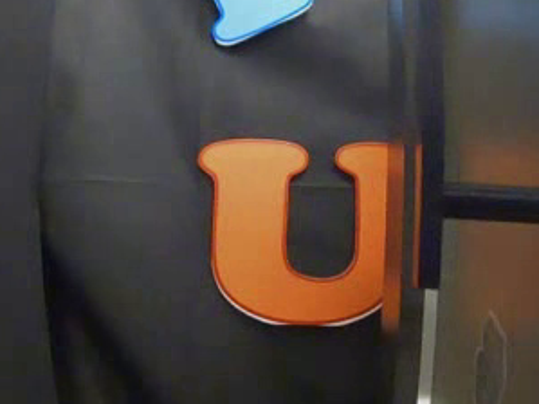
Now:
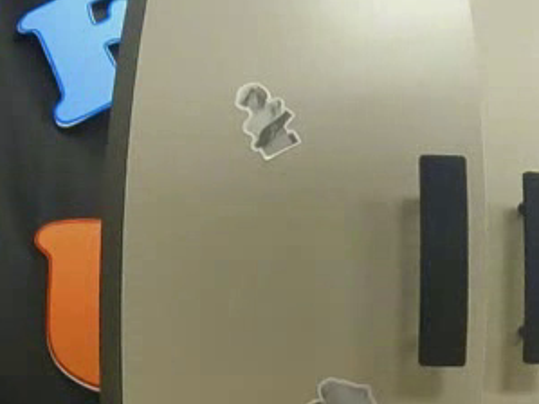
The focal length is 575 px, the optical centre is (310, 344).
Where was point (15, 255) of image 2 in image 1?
[176, 176]
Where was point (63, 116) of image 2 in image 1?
[223, 34]
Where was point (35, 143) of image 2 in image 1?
[192, 62]
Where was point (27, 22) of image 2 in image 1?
out of view
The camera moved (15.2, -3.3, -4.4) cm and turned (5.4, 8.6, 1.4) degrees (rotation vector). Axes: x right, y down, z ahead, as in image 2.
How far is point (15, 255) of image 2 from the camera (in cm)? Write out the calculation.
Match in image 1: (176, 176)
Lens distortion: too large to triangulate
Depth by eye: about 82.1 cm
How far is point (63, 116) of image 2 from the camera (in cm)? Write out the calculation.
Match in image 1: (223, 34)
Lens distortion: too large to triangulate
Depth by eye: about 83.6 cm
